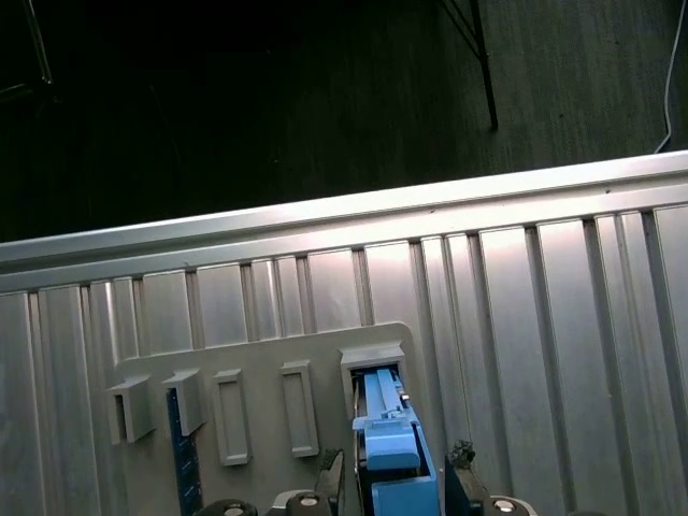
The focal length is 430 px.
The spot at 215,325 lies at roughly 29.2 cm from the camera.
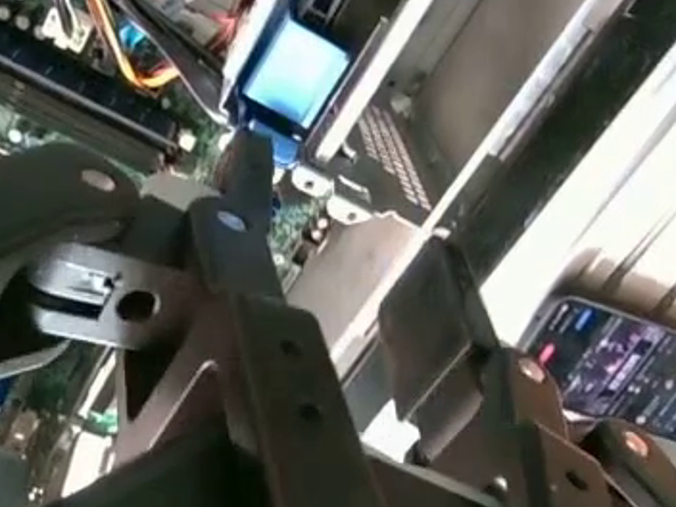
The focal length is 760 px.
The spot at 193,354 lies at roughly 9.5 cm from the camera.
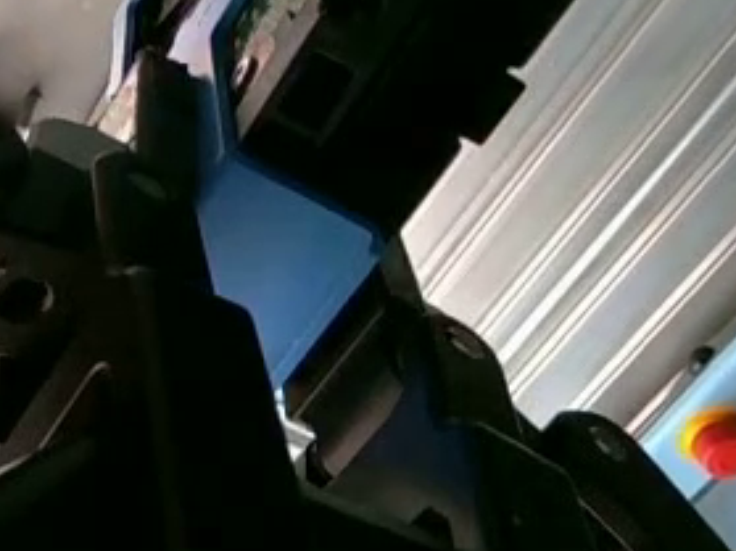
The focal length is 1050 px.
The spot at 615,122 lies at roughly 52.1 cm from the camera.
